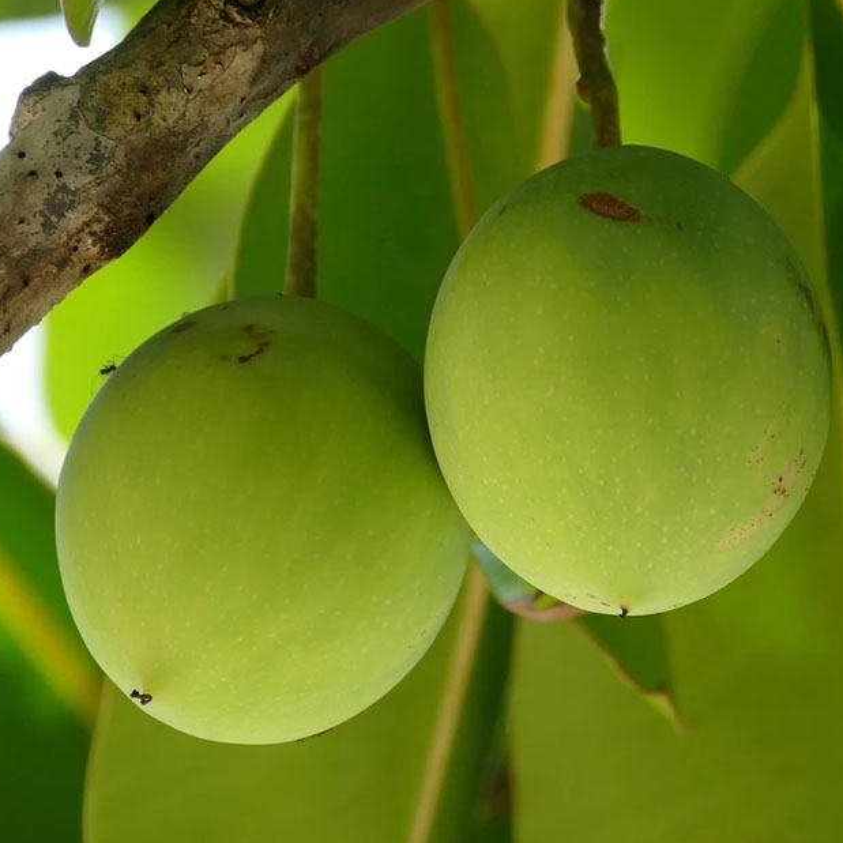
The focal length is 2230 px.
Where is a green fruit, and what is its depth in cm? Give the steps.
Location: (625, 380)
Edge pixels: (621, 147), (633, 613)
Apparent span = sqrt((633 - 621)^2 + (613 - 147)^2) = 466 px
Physical span: about 7.4 cm
Depth = focal length * physical span / apparent span = 2230 * 7.4 / 466 = 35.4 cm
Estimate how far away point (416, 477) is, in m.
0.375
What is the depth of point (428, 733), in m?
0.494
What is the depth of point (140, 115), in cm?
32.7
